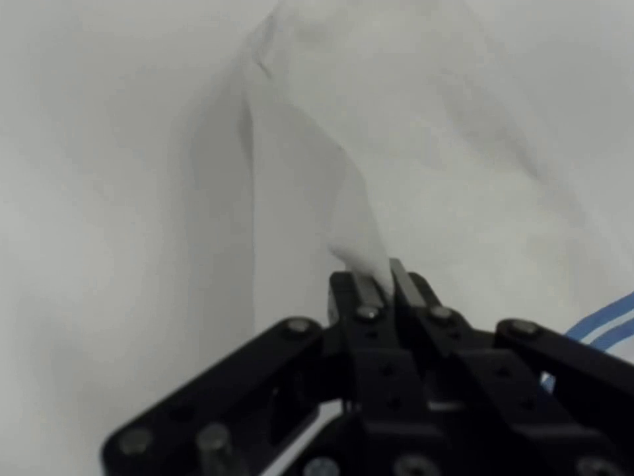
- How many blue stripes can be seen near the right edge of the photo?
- Two
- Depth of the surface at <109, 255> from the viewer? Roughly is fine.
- About 23 centimeters.
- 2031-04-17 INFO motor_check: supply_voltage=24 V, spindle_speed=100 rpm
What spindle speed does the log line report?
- The log line reports a spindle speed of 100 rpm.
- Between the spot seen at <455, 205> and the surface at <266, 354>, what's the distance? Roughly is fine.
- About 18 centimeters.
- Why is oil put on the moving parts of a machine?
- Oil reduces friction and wear between the parts as they move.
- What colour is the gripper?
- Black
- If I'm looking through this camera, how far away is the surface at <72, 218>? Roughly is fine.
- About 22 centimeters.
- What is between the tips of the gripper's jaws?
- A fold of white fabric
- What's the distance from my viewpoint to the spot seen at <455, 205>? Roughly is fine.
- About 26 centimeters.
